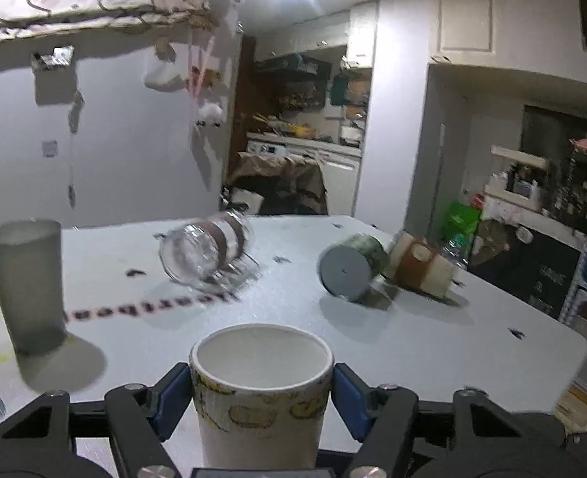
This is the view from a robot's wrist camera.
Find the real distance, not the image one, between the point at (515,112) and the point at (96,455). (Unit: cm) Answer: 230.2 cm
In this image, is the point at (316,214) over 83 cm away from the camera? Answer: yes
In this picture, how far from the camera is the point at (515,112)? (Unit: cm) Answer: 172.9 cm
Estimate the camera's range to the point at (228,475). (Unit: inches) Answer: 2.2 in
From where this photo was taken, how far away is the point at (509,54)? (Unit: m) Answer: 1.282 m
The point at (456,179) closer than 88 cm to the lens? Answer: no
